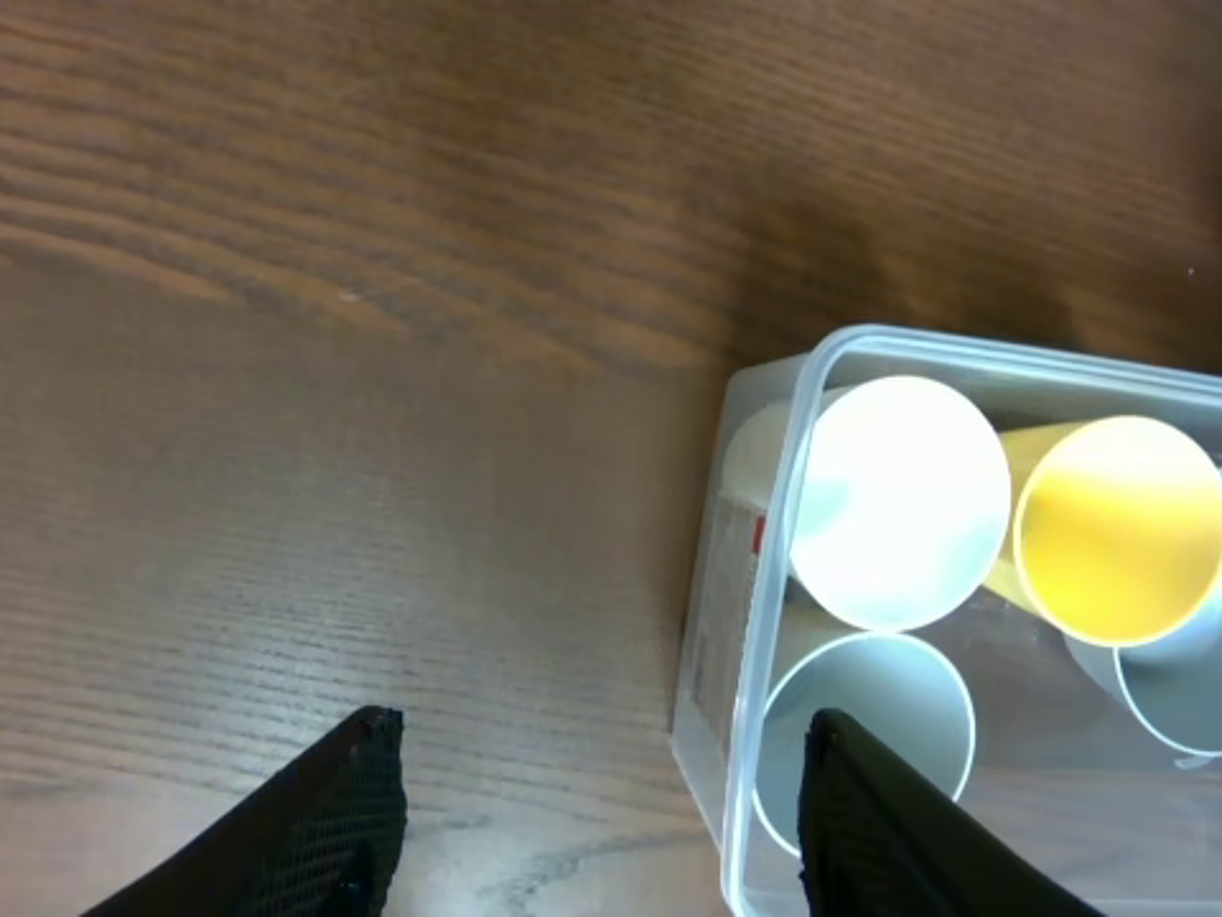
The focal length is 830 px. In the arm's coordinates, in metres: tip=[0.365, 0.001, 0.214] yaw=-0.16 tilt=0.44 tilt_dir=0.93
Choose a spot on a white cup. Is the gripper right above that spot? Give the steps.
White cup: at (907, 487)
Where the gripper would land: (463, 508)
Gap right in the picture ≈ 0.134 m
Gap up in the picture ≈ 0.015 m
Picture right, in the arm's axes = (cos(yaw), sin(yaw)) = (cos(-0.16), sin(-0.16)) = (0.987, -0.159)
Picture up, in the arm's axes = (-sin(yaw), cos(yaw)) = (0.159, 0.987)
Move = gap right * picture right + gap up * picture up = 0.134 * (0.987, -0.159) + 0.015 * (0.159, 0.987) = (0.135, -0.007) m
Target = tip + move = (0.365, 0.001) + (0.135, -0.007) = (0.500, -0.006) m
Length of the move = sqrt(0.135^2 + (-0.007)^2) = 0.135 m
Lined up (within 0.02 m)? 0.135 >= 0.02, so no
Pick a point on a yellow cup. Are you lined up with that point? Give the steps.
Yellow cup: at (1118, 546)
Where the gripper would land: (463, 508)
Gap right in the picture ≈ 0.224 m
Gap up in the picture ≈ -0.008 m
Picture right, in the arm's axes = (cos(yaw), sin(yaw)) = (cos(-0.16), sin(-0.16)) = (0.987, -0.159)
Picture up, in the arm's axes = (-sin(yaw), cos(yaw)) = (0.159, 0.987)
Move = gap right * picture right + gap up * picture up = 0.224 * (0.987, -0.159) + (-0.008) * (0.159, 0.987) = (0.220, -0.044) m
Target = tip + move = (0.365, 0.001) + (0.220, -0.044) = (0.585, -0.043) m
Length of the move = sqrt(0.220^2 + (-0.044)^2) = 0.224 m
Lined up (within 0.02 m)? 0.224 >= 0.02, so no
